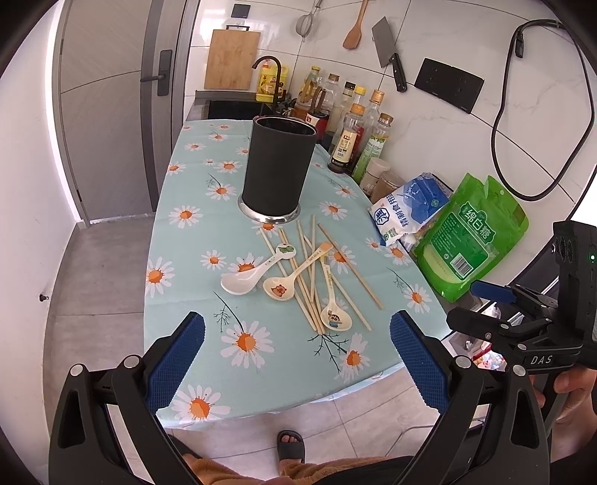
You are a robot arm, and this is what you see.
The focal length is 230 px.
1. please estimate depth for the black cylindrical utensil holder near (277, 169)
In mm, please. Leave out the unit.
337
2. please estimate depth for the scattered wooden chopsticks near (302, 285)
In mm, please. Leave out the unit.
328
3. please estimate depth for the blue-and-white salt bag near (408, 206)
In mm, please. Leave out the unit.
440
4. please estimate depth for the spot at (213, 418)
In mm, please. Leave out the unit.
181
